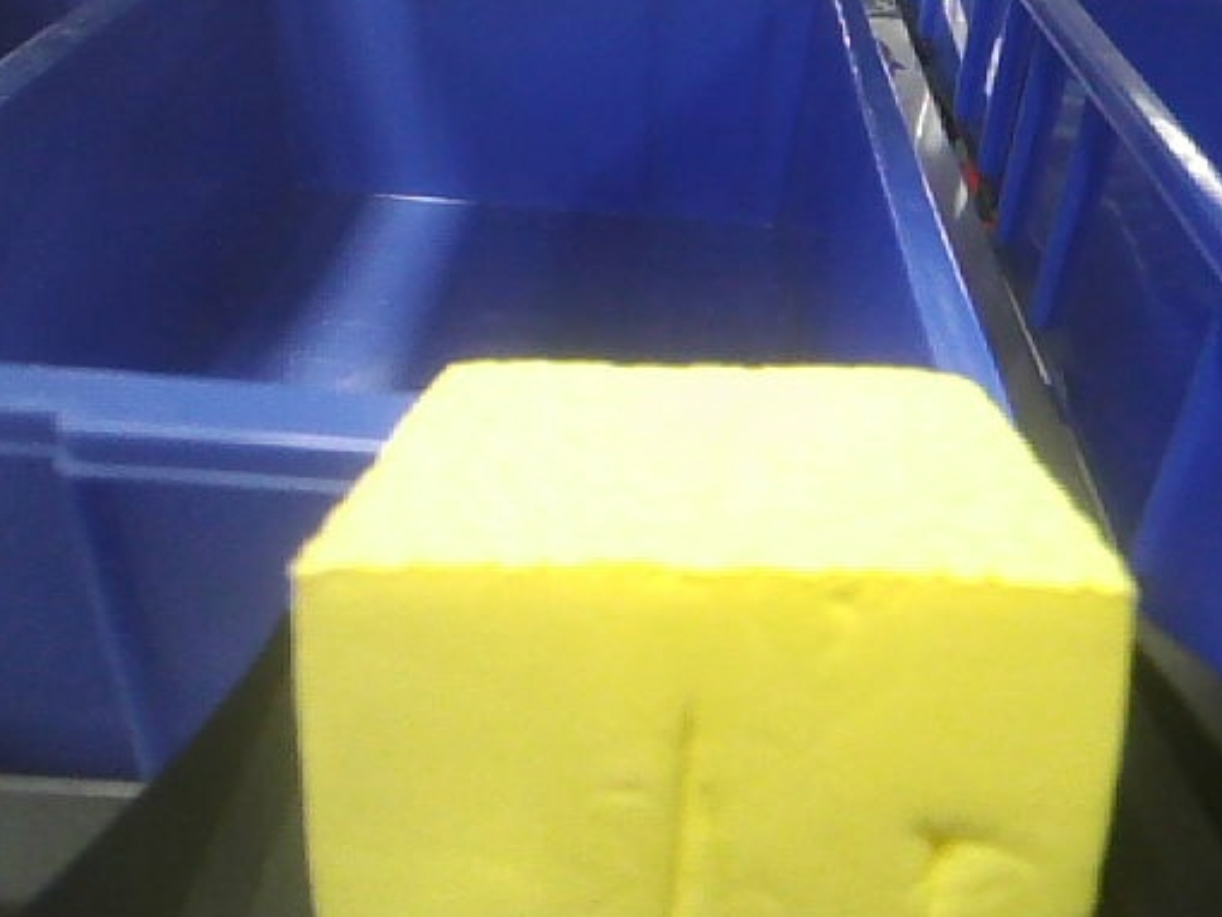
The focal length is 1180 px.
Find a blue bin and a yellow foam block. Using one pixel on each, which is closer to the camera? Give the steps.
Blue bin: pixel (334, 157), depth ≈ 73.5 cm
Yellow foam block: pixel (709, 673), depth ≈ 7.3 cm
Depths: 7.3 < 73.5
Closer: yellow foam block
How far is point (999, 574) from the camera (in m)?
0.072
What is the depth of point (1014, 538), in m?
0.077
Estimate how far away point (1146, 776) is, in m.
0.088
